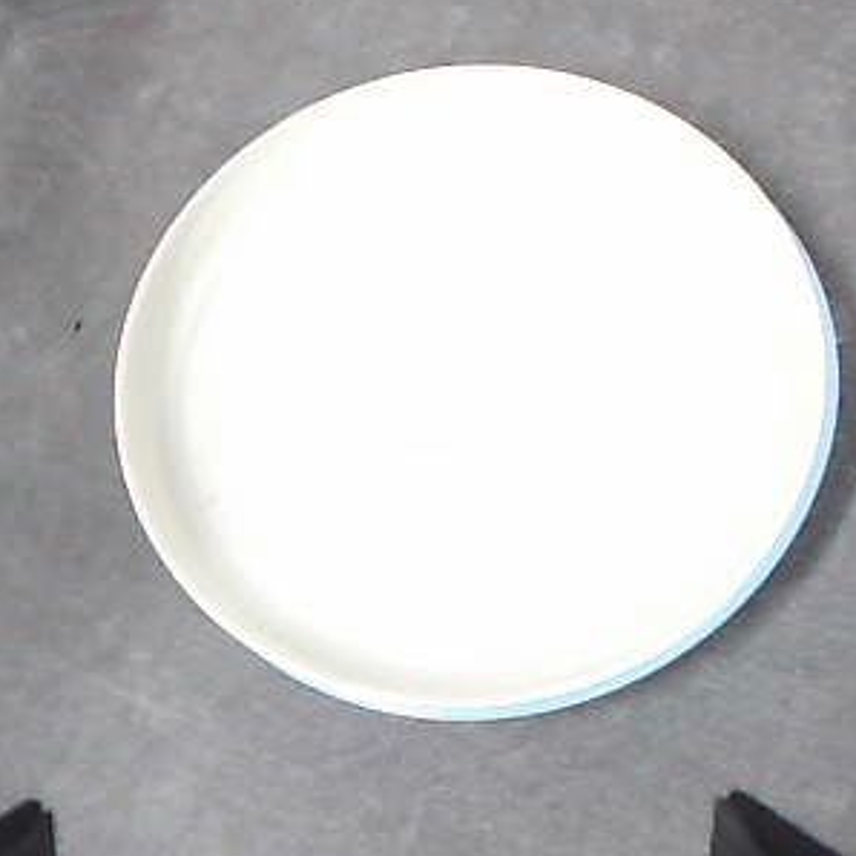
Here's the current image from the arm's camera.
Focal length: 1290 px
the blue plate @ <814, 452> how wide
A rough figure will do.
Roughly 0.20 m

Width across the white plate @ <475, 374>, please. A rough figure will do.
Roughly 0.20 m

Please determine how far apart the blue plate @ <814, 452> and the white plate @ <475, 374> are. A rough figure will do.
Roughly 0.10 m

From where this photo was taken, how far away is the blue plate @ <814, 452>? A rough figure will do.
Roughly 0.35 m

